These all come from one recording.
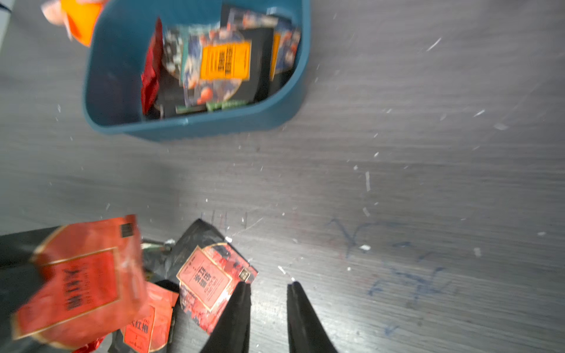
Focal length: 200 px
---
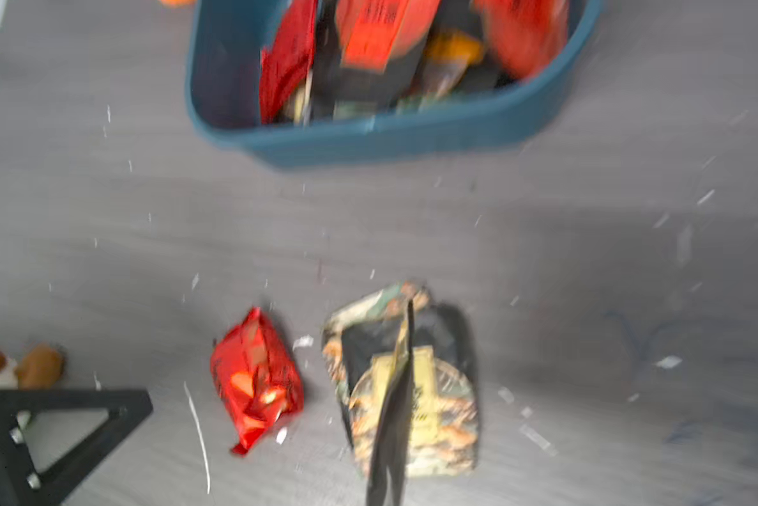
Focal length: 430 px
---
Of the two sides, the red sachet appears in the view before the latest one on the left.
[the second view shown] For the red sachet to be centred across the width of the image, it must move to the right.
